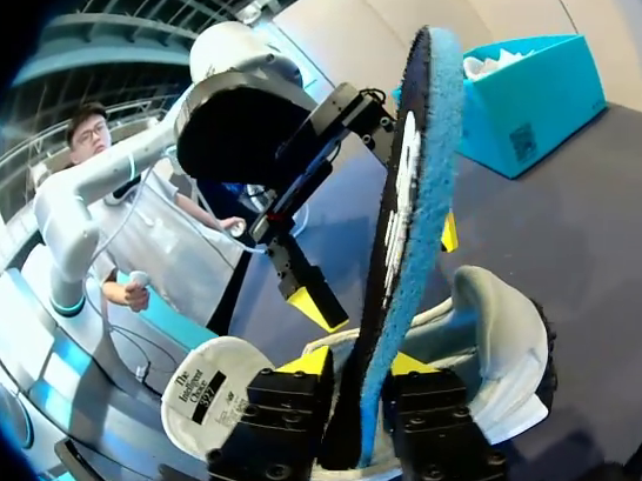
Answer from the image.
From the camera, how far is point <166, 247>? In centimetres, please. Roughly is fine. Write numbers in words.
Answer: seventy-three centimetres
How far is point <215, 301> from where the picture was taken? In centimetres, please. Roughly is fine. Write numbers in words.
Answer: eighty-four centimetres
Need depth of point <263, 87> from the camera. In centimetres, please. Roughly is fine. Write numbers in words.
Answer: twelve centimetres
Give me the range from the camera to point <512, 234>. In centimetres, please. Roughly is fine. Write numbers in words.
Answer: twenty centimetres
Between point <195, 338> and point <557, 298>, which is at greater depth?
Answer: point <195, 338>
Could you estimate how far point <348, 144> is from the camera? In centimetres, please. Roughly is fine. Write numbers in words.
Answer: one hundred eighty-six centimetres
